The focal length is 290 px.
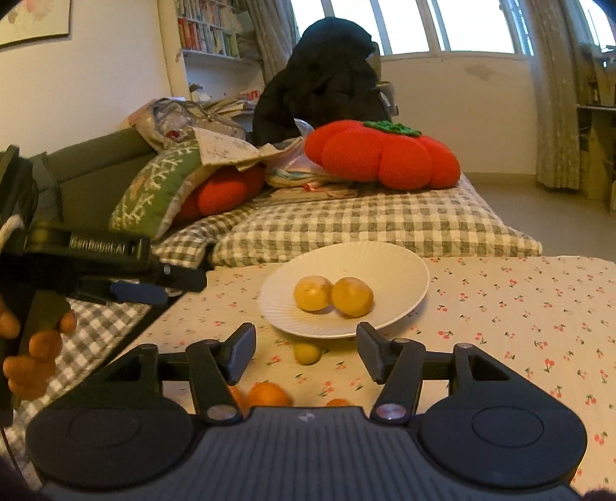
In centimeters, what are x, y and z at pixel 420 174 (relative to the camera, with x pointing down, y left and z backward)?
(-17.1, -22.4, -50.9)

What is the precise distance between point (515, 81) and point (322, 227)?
2.30m

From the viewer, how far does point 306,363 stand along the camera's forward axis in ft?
0.96

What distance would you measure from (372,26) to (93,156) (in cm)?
224.1

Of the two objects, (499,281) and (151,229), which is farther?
(151,229)

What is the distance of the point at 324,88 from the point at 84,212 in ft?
3.66

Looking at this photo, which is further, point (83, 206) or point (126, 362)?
point (83, 206)

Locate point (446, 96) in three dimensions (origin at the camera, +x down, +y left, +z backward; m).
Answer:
(-1.290, -1.098, -1.769)

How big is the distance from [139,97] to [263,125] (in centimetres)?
75.9

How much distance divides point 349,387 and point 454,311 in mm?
165

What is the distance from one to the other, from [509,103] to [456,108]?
0.47m

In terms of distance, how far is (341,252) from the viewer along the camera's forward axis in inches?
17.05

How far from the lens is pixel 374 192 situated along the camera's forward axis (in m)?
0.58

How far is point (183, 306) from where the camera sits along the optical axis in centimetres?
46.2

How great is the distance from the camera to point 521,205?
1.48 m

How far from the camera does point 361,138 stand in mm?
539

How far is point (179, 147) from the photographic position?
0.67 metres

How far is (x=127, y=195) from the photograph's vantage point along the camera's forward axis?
63.0 centimetres

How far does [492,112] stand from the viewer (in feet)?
5.45

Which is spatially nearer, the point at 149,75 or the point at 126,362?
the point at 126,362

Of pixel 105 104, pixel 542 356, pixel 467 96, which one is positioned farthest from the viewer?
pixel 467 96

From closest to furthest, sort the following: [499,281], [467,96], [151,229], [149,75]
1. [499,281]
2. [151,229]
3. [149,75]
4. [467,96]

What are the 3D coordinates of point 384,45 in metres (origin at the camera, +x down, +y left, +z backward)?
(-1.754, -0.640, -1.768)
